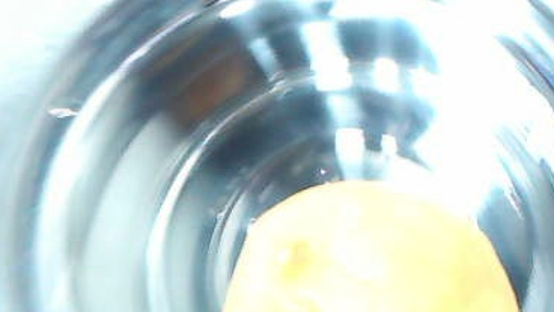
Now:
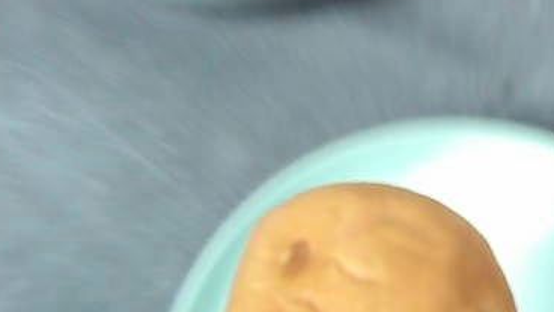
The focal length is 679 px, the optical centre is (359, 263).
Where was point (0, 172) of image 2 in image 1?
out of view
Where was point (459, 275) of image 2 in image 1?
moved
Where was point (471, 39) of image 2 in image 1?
out of view
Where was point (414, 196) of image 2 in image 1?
moved
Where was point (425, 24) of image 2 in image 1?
out of view
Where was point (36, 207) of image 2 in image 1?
out of view
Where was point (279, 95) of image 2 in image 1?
out of view
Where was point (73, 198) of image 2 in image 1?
out of view
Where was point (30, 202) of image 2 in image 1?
out of view
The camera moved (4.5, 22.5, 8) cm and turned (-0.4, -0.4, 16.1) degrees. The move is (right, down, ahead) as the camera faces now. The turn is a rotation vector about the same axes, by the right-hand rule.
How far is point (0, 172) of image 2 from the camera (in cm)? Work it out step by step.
Match in image 1: out of view, so can't triangulate
Depth by eye ~ 29.4 cm
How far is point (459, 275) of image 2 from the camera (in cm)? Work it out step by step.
Match in image 1: it moved, so can't triangulate
Depth by eye ~ 10.5 cm
